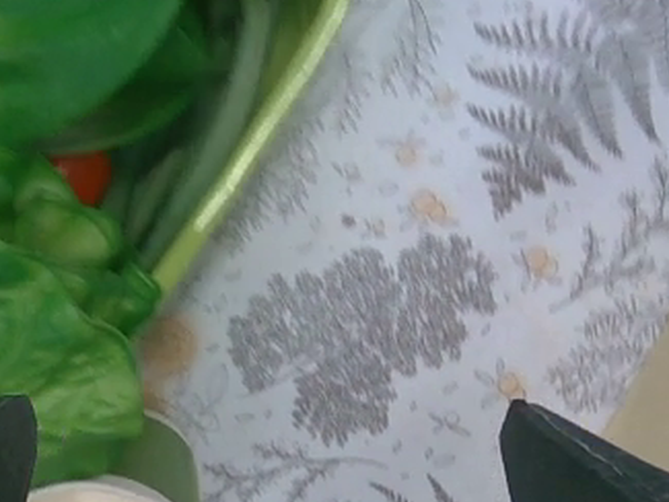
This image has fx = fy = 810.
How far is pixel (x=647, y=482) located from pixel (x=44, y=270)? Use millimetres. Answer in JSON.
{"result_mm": 192}
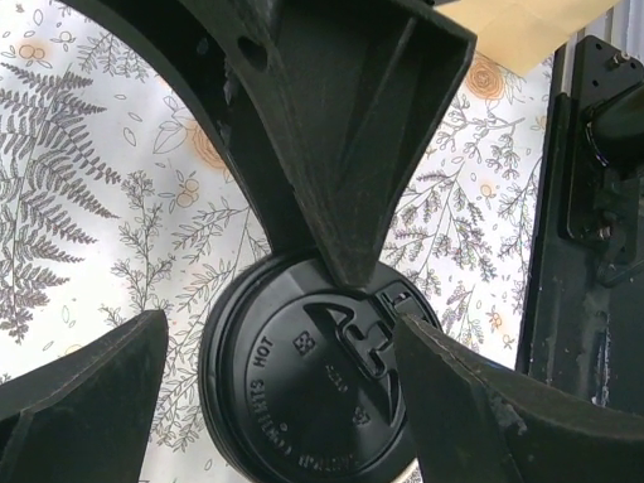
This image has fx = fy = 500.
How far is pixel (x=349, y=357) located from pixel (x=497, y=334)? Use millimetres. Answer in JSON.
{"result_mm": 216}
